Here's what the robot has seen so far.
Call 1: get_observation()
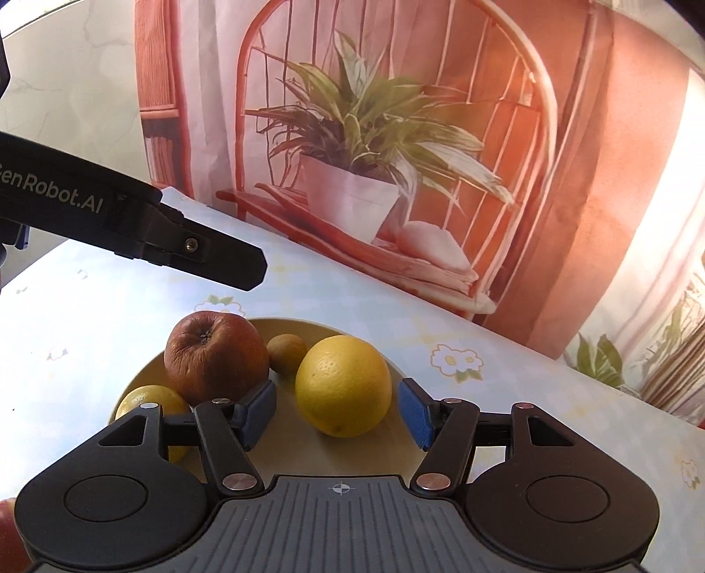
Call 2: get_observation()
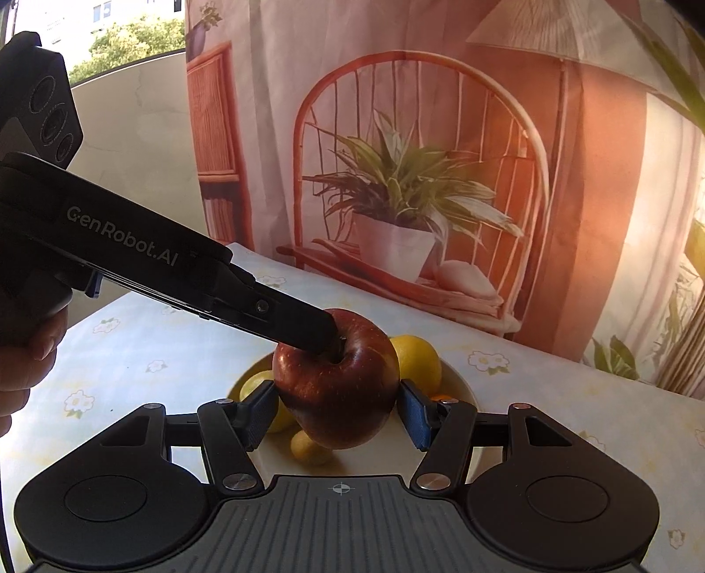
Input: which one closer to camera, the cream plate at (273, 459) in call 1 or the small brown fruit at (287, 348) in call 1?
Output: the cream plate
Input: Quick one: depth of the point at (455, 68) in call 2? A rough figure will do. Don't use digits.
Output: thirty centimetres
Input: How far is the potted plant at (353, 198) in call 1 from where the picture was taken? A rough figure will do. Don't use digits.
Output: thirty-eight centimetres
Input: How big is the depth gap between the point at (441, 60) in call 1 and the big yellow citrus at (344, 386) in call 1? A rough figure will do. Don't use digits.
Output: six centimetres
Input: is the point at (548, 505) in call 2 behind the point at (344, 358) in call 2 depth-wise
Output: no
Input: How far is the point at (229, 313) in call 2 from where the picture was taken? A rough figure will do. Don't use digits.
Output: ten centimetres
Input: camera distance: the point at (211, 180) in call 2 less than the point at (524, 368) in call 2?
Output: no
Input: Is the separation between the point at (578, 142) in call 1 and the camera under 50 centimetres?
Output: yes
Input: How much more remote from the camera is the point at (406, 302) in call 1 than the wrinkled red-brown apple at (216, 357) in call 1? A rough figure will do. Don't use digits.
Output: fourteen centimetres
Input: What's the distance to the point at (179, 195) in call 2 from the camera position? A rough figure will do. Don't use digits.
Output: eighty-seven centimetres
